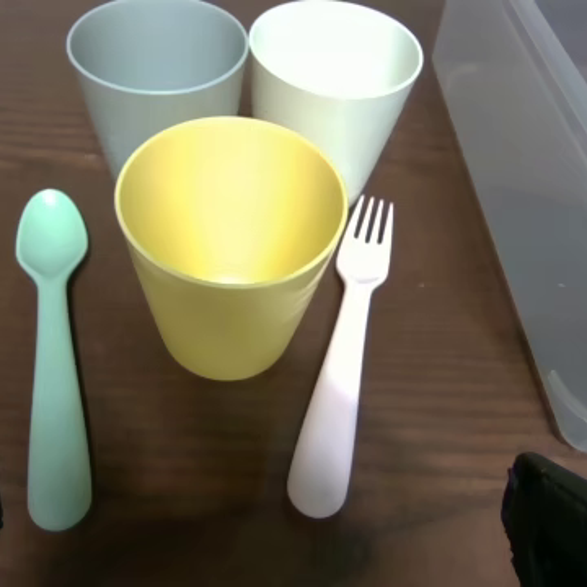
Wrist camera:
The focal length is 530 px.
Input: In a horizontally flipped copy of this image, which side of the yellow cup seen at 229,189 would the mint-green spoon seen at 51,233 be on, right or left?
Output: right
Input: Which direction would be a mistaken instruction for sliding from the white cup seen at 336,64 over to the mint-green spoon seen at 51,233 in this image, left or right?
Output: right
Input: Which of the white cup seen at 336,64 or the yellow cup seen at 229,189 would a right-to-left scan of the image pass over second?
Output: the yellow cup
